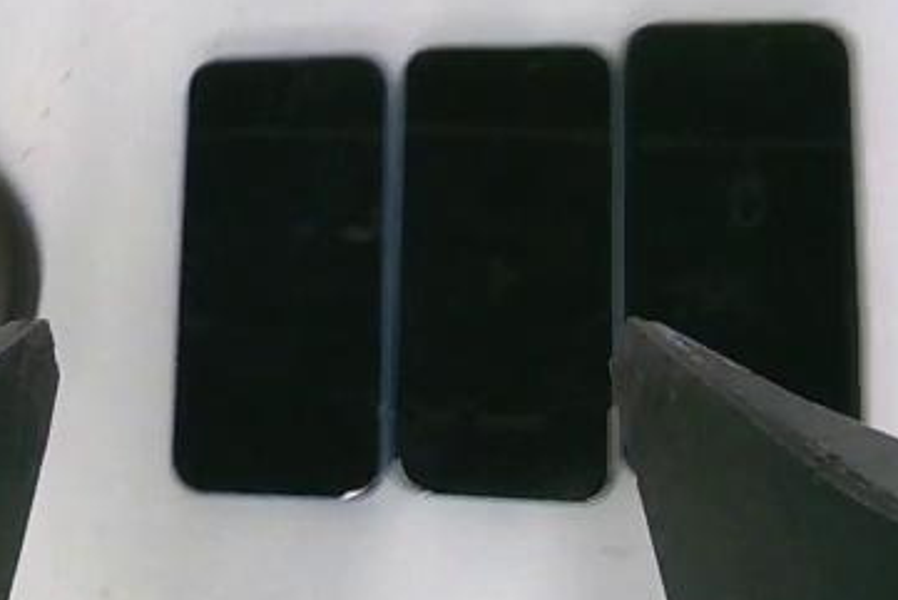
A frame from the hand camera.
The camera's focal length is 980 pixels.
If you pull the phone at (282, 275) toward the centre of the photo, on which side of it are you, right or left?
right
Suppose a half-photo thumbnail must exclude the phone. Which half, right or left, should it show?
right
